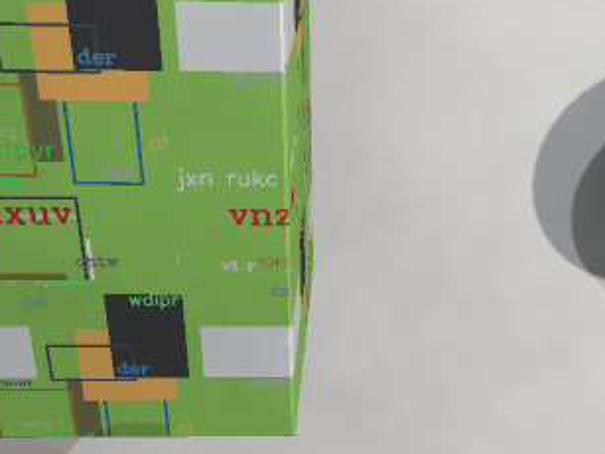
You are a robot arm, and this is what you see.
Input: I need to know which of the spot at pixel (x=600, y=85) and the spot at pixel (x=359, y=293) is farther from the camera. Answer in a sentence.
Output: Seen from the camera, of the spot at pixel (x=600, y=85) and the spot at pixel (x=359, y=293) the further one is the spot at pixel (x=359, y=293).
Input: What's the camera's distance to the spot at pixel (x=223, y=93)? Answer in a sentence.
Output: The spot at pixel (x=223, y=93) has a depth from the camera of 0.19 m.
Input: Relative to the spot at pixel (x=4, y=36), how far back does the spot at pixel (x=174, y=334) sit? Answer in a sentence.
Output: Taking the spot at pixel (x=4, y=36) as the reference, the spot at pixel (x=174, y=334) is farther away by 0.03 m.
Input: What is the depth value of the spot at pixel (x=558, y=0)? Answer in a sentence.
Output: Looking through the camera, the spot at pixel (x=558, y=0) is about 0.26 m away.
Input: Say how far the spot at pixel (x=359, y=293) is from the spot at pixel (x=600, y=85). Answer in a sentence.
Output: From the spot at pixel (x=359, y=293) to the spot at pixel (x=600, y=85) it is 0.11 m.
